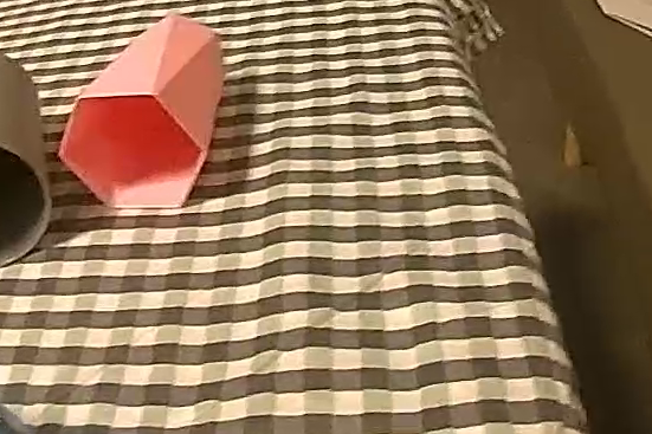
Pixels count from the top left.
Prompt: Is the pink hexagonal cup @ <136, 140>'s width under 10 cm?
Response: Yes.

